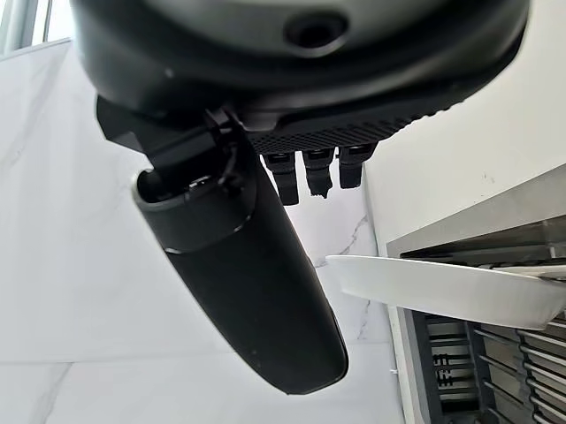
pixel (317, 102) depth estimate (inches): 2.0
camera range to pixel (252, 26) (inches): 1.6
camera range to pixel (370, 392) (inches): 18.0
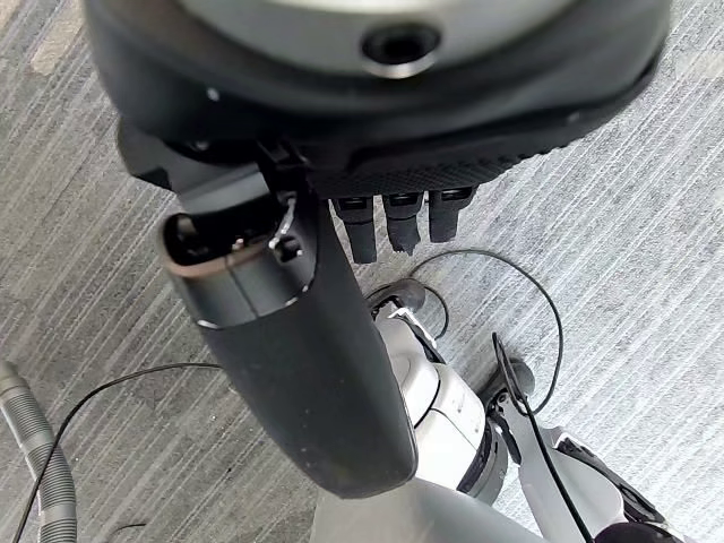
pixel (226, 347) depth estimate (inches): 2.6
camera range to pixel (55, 520) (inches): 22.0
camera range to pixel (139, 519) (inches): 24.2
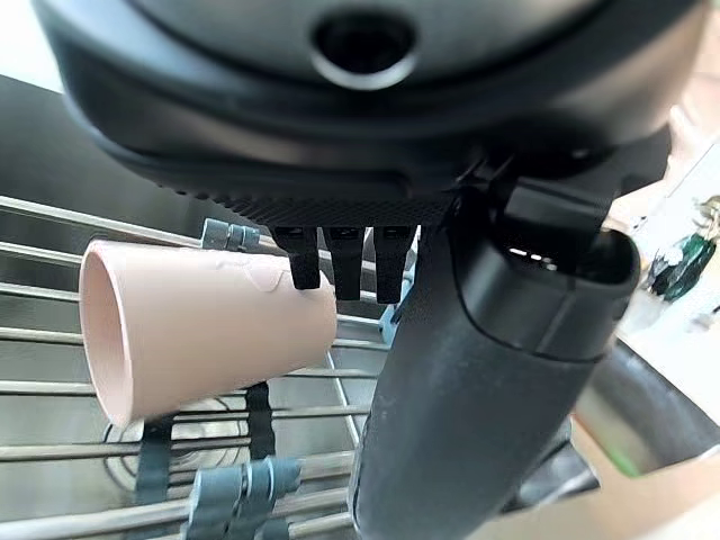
pixel (221, 477) depth estimate (inches): 5.1
camera range to pixel (386, 428) (inches): 2.9
camera range to pixel (286, 244) (inches): 4.9
